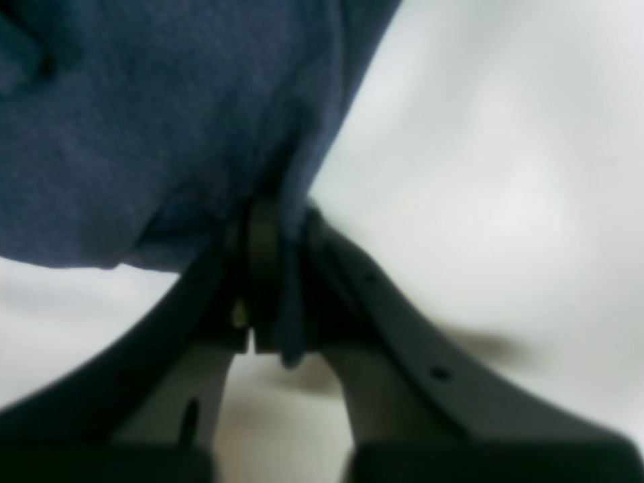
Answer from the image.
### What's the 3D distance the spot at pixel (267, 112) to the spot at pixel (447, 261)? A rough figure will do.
8 centimetres.

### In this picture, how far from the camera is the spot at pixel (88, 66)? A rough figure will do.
11 centimetres.

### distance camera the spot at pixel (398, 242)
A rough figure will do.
13 centimetres.

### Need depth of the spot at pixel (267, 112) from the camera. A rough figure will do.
11 centimetres.

